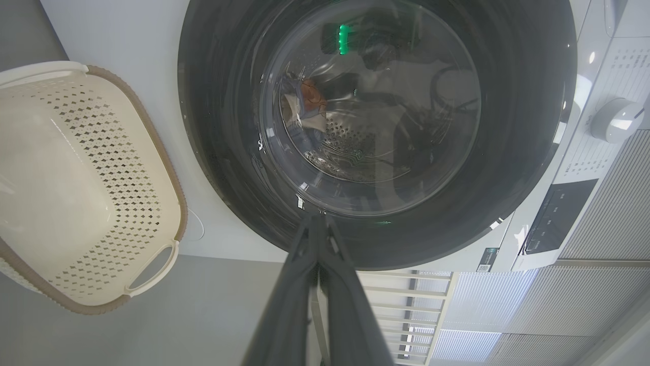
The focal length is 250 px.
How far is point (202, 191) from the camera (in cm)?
44.3
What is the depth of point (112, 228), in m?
0.439
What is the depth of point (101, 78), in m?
0.298
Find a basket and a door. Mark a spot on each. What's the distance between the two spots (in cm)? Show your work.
Basket: at (147, 162), depth ≈ 39.8 cm
Door: at (213, 167), depth ≈ 34.7 cm
Offset in the image plane ≈ 13.3 cm
Depth offset = 39.8 − 34.7 = 5.1 cm
Straight-line distance = √(offset in the image plane² + depth offset²) = √(13.3² + 5.1²) = 14.2 cm
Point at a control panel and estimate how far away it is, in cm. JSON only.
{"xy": [558, 213], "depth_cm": 35.9}
